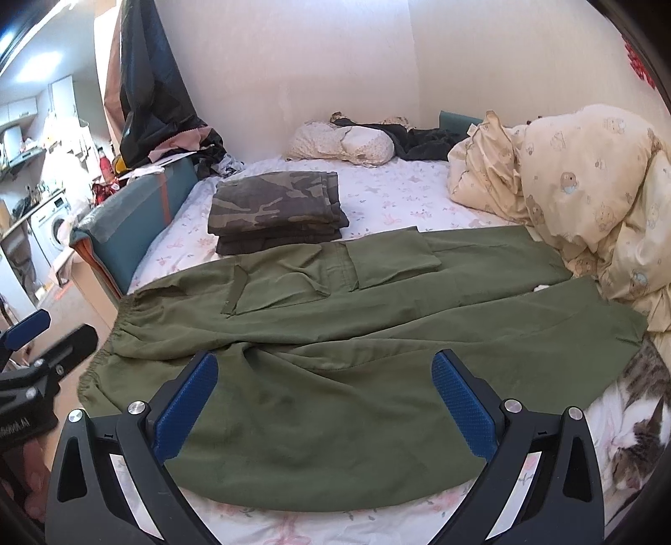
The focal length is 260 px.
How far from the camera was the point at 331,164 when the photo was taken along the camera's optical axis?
1069 mm

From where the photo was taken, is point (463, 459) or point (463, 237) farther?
point (463, 237)

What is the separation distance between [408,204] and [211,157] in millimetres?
1003

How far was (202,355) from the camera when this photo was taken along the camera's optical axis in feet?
0.33

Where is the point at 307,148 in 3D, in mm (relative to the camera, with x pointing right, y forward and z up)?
(-92, 1167, 648)

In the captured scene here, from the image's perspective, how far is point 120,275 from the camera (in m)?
0.44

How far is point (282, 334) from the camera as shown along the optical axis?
34.4 centimetres

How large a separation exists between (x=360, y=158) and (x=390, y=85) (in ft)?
2.70

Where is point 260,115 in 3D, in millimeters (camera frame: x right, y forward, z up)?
(-384, 1266, 963)

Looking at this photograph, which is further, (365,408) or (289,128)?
(289,128)

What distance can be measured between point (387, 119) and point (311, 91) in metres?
0.53

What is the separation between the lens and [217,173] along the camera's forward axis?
1.19 metres

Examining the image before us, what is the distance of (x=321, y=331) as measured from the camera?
1.147 feet

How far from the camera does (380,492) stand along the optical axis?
18.3 centimetres

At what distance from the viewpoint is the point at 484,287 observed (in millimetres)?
371

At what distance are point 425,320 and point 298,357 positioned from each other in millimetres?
178

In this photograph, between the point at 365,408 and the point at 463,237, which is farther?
the point at 463,237

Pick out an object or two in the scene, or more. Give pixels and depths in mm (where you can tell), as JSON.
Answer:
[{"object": "cream bear-patterned duvet", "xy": [587, 188]}, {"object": "white bedsheet", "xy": [398, 197], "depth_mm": 705}, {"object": "grey-tabby-and-white cat", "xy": [637, 423]}, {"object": "green pants", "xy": [335, 335], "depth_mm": 342}]
